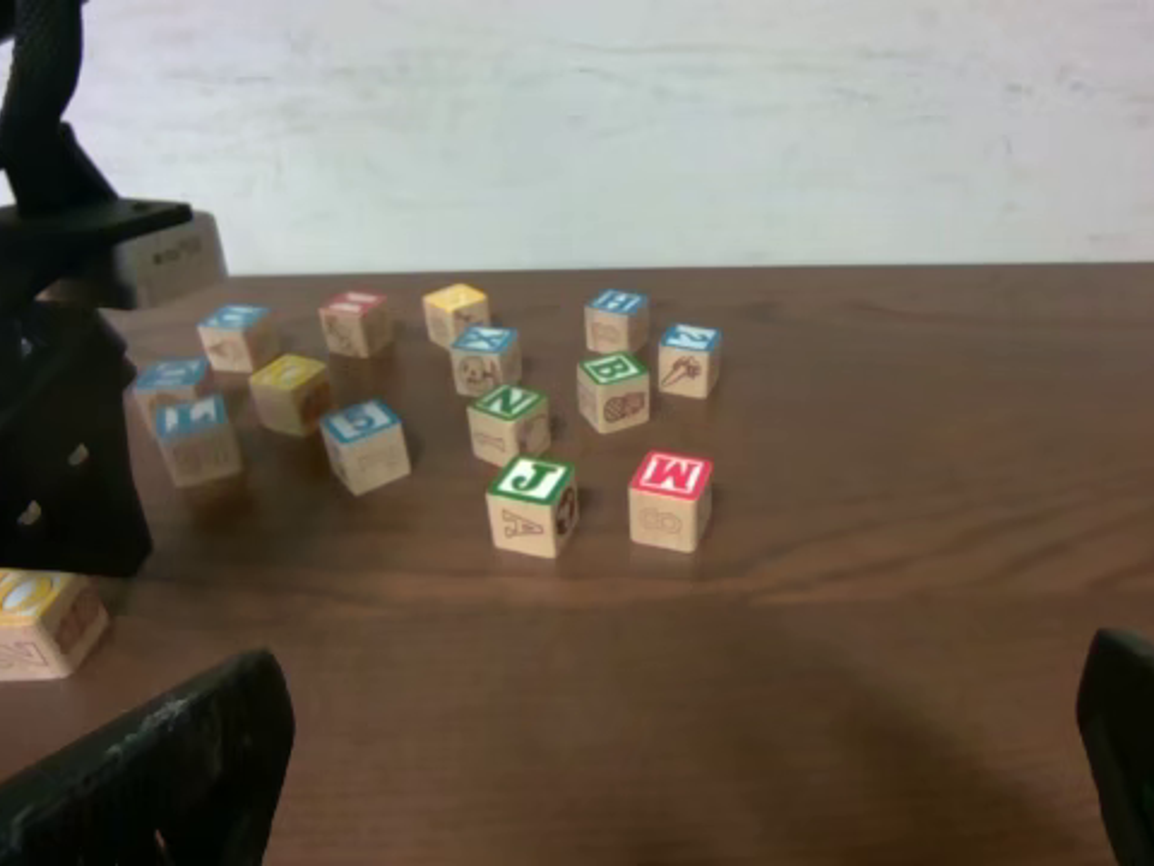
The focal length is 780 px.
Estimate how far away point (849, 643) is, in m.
0.300
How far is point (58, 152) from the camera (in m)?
0.236
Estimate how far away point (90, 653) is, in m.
0.296
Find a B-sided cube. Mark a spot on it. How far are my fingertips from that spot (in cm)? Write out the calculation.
Where the fingertips would meet: at (666, 715), depth ≈ 9.5 cm
B-sided cube: at (534, 494), depth ≈ 32.7 cm
Ahead = object depth - fingertip depth = 32.7 - 9.5 = 23.2 cm
Right of the fingertips ≈ -5.6 cm
Down from the fingertips ≈ -0.7 cm
Distance = √(ahead² + right² + down²) = √(23.2² + (-5.6)² + (-0.7)²) = 23.9 cm
